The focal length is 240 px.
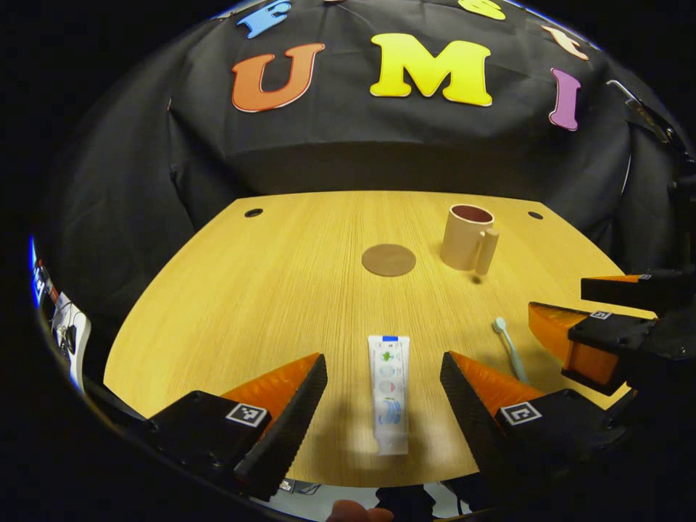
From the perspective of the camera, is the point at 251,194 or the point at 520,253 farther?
the point at 251,194

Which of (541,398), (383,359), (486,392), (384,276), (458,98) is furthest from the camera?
(458,98)

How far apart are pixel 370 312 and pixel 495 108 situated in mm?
672

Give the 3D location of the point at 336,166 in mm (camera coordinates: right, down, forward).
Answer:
(-40, -285, 574)

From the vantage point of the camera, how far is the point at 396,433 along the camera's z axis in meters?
0.147

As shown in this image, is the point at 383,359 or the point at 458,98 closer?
the point at 383,359

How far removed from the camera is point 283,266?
0.371m

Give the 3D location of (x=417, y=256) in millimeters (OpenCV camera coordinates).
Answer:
(112, -9, 365)

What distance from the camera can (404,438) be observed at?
14.2 cm

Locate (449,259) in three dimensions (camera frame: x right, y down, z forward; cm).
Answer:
(15.5, -0.4, 33.1)

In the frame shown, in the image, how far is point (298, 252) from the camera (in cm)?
39.8

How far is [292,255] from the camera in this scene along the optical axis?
393 mm

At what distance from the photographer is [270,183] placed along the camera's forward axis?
613 millimetres

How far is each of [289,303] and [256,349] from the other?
0.085m

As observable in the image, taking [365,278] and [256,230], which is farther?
[256,230]

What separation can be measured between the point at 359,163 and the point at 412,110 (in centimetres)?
21.8

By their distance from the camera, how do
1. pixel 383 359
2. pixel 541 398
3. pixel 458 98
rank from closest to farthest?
pixel 541 398, pixel 383 359, pixel 458 98

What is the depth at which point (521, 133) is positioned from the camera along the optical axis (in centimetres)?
43.3

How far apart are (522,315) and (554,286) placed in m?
0.116

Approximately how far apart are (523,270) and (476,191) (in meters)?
0.380

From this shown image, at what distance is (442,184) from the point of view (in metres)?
0.581

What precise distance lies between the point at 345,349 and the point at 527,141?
761 millimetres

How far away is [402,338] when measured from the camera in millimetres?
237
